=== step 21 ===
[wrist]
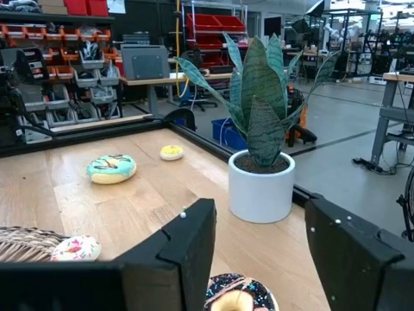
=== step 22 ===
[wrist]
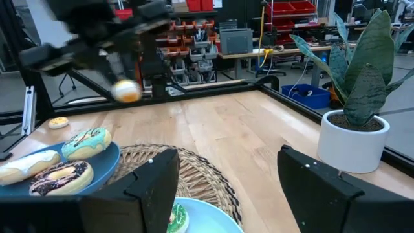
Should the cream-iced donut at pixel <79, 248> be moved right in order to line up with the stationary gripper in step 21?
yes
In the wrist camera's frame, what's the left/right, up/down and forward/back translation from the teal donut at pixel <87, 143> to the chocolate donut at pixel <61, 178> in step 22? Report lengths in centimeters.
left: 1.1 centimetres, down: 4.7 centimetres and back: 4.8 centimetres
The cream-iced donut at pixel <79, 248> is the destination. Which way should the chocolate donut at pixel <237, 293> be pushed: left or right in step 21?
left
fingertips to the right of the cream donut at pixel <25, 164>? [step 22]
yes
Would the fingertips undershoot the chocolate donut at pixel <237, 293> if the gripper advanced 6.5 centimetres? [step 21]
yes
